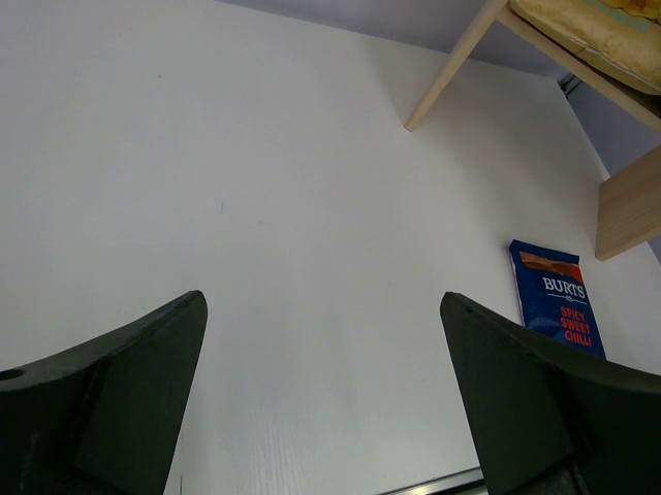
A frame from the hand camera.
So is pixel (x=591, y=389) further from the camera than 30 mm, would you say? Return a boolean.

True

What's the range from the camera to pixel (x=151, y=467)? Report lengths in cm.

10.4

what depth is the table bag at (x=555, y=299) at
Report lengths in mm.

541

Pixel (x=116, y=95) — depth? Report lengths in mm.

478

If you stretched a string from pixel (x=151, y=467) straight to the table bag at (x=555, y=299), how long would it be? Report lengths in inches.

22.0

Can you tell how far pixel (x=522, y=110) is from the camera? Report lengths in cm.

79.8

